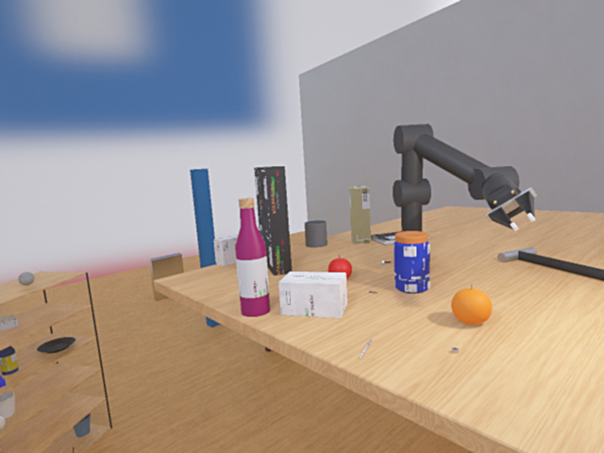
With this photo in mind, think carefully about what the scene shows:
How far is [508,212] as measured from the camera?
0.72 m

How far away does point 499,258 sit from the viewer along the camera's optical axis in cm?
102.3

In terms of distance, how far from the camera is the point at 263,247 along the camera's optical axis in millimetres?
755

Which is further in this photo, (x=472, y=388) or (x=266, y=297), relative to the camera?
(x=266, y=297)

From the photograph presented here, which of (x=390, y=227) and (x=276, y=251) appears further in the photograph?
(x=390, y=227)

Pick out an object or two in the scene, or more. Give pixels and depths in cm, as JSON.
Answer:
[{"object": "bottle", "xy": [251, 263], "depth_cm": 74.1}, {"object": "box", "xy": [274, 217], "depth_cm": 100.5}, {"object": "hammer", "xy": [551, 262], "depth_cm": 93.2}]

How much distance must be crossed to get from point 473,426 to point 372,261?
695mm

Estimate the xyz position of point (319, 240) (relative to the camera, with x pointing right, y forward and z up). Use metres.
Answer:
(0.060, 1.328, -0.047)

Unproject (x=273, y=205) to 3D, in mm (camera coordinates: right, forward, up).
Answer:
(-75, 1000, 55)

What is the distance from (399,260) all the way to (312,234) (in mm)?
526

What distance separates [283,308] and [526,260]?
66.5 cm

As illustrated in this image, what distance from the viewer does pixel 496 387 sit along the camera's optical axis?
487mm

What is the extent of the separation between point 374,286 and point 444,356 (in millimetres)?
333

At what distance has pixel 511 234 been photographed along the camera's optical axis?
52.95 inches

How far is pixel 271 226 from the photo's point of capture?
1.01m

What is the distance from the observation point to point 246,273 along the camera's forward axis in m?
0.74

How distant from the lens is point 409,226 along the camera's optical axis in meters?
1.04

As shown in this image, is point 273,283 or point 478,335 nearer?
point 478,335
